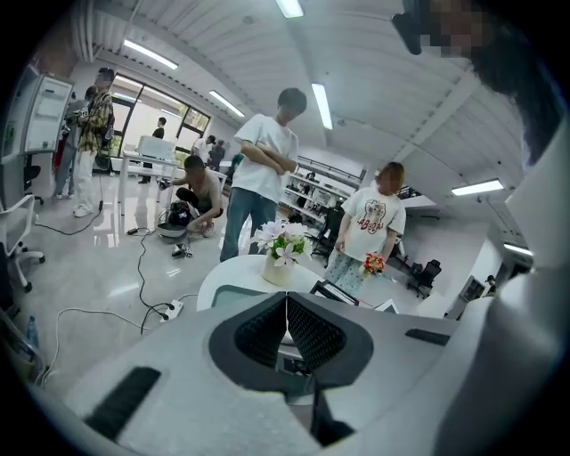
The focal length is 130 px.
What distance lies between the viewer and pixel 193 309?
743mm

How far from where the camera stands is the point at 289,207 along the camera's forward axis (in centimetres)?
380.1

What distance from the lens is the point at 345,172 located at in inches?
151.64

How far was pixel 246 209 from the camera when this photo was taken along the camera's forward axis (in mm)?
876

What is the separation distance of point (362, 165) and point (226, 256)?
4.339 m

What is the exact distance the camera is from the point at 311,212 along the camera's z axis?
3660 mm

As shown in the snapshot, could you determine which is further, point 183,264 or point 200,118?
point 200,118

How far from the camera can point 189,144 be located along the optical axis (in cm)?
345.8

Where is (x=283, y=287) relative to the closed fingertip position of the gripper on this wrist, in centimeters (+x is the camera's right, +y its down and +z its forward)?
(-1.3, 13.6, 29.6)

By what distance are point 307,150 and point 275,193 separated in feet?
13.358

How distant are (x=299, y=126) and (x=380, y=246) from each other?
12.052ft

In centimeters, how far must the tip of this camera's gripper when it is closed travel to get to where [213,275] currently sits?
30.2

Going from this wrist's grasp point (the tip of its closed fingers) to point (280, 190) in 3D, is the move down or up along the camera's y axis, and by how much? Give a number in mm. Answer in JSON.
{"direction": "up", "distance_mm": 326}

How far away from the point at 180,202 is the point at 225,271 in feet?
5.469

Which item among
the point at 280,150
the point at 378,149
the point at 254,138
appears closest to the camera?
the point at 254,138

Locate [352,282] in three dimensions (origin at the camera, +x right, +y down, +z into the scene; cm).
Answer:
(56.5, 46.9, 102.5)

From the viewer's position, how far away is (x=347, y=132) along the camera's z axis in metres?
2.637

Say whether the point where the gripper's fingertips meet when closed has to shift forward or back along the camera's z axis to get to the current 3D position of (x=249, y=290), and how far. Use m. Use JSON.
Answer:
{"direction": "forward", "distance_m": 0.205}

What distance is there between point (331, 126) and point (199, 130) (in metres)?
4.172

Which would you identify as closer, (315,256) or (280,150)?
(280,150)

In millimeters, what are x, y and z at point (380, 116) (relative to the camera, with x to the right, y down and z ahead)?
(1651, -1931, 1635)

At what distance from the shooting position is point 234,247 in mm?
978

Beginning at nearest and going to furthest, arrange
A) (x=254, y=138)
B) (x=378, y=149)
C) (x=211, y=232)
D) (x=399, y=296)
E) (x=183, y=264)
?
(x=254, y=138), (x=183, y=264), (x=211, y=232), (x=399, y=296), (x=378, y=149)

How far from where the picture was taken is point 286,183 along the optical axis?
3836 millimetres

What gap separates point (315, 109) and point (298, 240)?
10.471 ft

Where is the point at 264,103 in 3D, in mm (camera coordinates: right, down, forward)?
(-521, -3042, 2594)

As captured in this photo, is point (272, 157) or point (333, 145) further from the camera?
point (333, 145)
